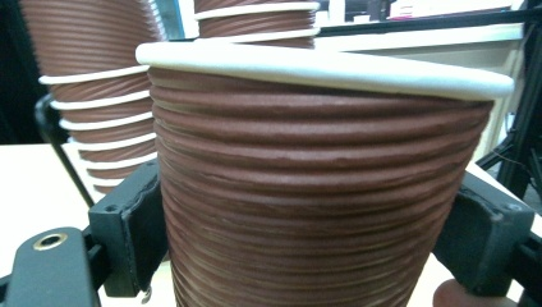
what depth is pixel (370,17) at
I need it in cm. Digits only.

148.2

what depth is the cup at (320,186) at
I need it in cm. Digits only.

4.8

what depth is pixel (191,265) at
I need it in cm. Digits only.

6.4

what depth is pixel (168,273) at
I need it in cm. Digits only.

21.0

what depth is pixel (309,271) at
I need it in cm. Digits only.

5.5

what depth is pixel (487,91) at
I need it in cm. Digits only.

4.9

